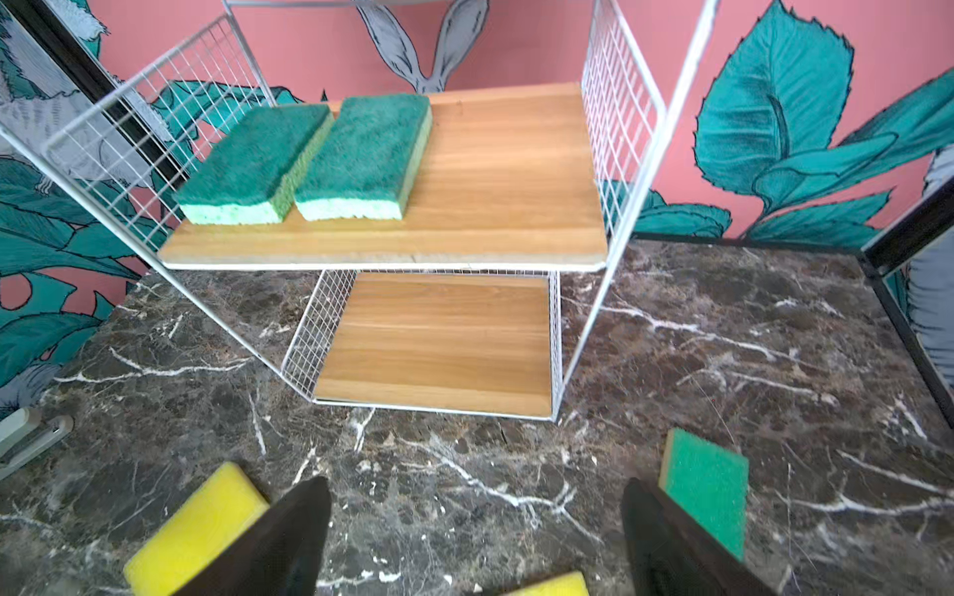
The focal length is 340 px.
In the gripper frame, how far must I translate up or down so I'm aligned with the soft yellow foam sponge at column 223, row 507? Answer in cm. down: 24.3 centimeters
Robot, how far forward along the approach axis is the dark green rectangular scouring sponge at column 703, row 477 from your fingertips? Answer in cm. 15.9 centimeters
With respect to the gripper, is the soft yellow foam sponge at column 223, row 507 located on the left or on the right? left
Tell me whether the dark green rectangular scouring sponge at column 703, row 477 is left or right of the end effector. right
Tell me how much farther the gripper must advance to line up with the soft yellow foam sponge at column 223, row 507. Answer in cm. 16.5 centimeters
